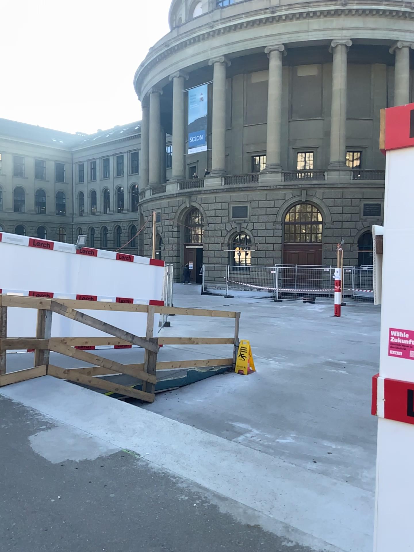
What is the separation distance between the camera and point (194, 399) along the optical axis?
4.70 metres

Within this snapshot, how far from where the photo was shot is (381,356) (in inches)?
66.3

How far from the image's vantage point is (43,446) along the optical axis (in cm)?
361

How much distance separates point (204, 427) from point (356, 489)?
55.9 inches

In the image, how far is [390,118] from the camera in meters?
1.65

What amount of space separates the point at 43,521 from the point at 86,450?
0.91m

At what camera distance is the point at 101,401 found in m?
4.64

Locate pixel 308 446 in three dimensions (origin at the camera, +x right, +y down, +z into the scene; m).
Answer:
(0.80, 1.38, 3.56)

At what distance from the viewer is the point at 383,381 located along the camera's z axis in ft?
5.47

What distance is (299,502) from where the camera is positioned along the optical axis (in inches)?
111

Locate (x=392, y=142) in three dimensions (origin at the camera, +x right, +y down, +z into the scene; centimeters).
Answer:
(66, -45, 162)

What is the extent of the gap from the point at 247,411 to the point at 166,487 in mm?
1449

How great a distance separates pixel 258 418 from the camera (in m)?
4.13

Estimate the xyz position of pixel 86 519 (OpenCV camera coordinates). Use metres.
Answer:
(-0.70, 1.45, 2.65)

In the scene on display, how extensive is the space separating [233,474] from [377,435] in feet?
5.54

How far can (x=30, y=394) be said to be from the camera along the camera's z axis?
4.77m
